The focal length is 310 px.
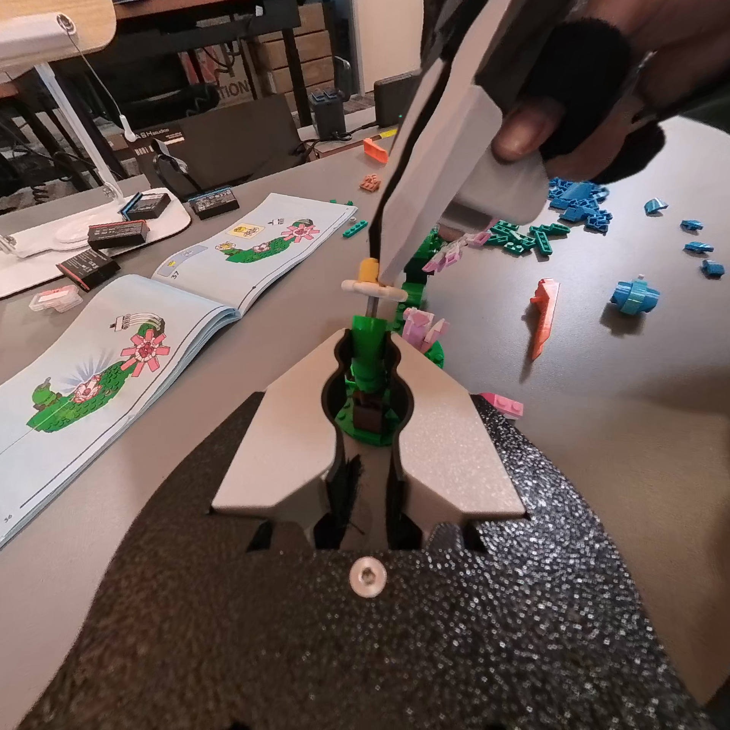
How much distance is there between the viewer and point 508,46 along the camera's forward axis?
0.283 ft

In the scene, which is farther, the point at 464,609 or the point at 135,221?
the point at 135,221

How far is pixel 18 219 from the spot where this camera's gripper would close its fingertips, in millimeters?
603

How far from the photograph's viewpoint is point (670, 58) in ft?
0.40

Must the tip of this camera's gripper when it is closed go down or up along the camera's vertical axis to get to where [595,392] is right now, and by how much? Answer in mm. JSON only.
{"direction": "down", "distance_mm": 31}

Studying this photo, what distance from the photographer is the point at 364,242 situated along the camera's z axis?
309 mm

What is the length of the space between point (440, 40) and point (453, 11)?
1.8 centimetres

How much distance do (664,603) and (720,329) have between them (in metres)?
0.18

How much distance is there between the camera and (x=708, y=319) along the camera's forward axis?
0.666 feet

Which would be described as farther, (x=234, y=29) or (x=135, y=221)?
(x=234, y=29)

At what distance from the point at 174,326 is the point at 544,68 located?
250mm

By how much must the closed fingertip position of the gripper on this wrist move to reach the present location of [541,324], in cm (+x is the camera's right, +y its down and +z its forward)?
(11.6, -1.1, 4.9)

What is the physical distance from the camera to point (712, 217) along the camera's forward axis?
272 millimetres

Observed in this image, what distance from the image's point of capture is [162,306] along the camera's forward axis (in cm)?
24.6

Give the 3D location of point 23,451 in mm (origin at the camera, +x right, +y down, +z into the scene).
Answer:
(-215, 54, 193)

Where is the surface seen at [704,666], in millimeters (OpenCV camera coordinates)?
(121, 107, 109)

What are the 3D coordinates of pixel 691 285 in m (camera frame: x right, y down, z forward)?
(0.239, -0.058, 0.224)

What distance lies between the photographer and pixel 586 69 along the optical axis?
9.5cm

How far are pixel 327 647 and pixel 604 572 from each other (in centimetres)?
4.9

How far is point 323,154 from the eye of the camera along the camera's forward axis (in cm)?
48.6

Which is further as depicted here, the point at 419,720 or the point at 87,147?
the point at 87,147

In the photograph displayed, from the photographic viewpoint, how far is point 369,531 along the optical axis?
147mm

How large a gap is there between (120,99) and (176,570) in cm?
254.4

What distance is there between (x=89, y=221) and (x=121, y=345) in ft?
0.89

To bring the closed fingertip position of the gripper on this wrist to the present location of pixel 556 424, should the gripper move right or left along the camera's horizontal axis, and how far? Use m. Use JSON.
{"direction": "right", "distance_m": 0.106}

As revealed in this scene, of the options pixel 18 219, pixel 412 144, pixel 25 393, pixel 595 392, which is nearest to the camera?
pixel 412 144

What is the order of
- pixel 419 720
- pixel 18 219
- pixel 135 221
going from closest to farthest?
pixel 419 720, pixel 135 221, pixel 18 219
